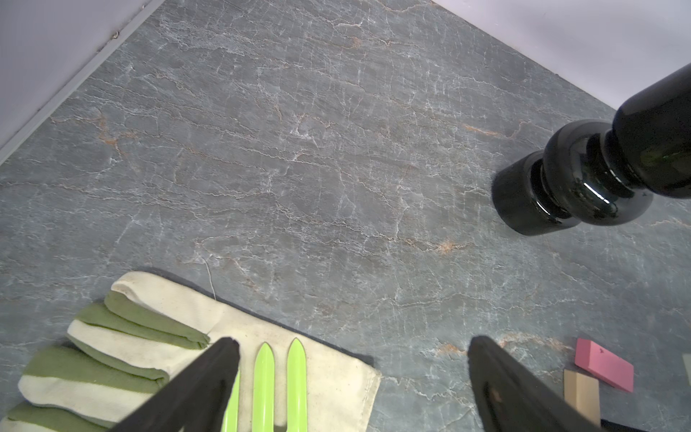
Prompt: What distance along the pointing axis separates the jaws from the tan wooden block at pixel [581, 387]?
Response: 0.085 m.

Prompt: How do I get my jaws over to the pink block at pixel [601, 362]? Need all three directions.
Response: Right: 0.276 m / down: 0.169 m / forward: 0.105 m.

Prompt: distance left right from fingers to the tan wooden block at pixel [581, 387]?
Response: Right: 0.242 m.

Prompt: In the robot's wrist image, does the tool tip move up or down to aim at the tan wooden block at pixel [581, 387]?
Response: Down.

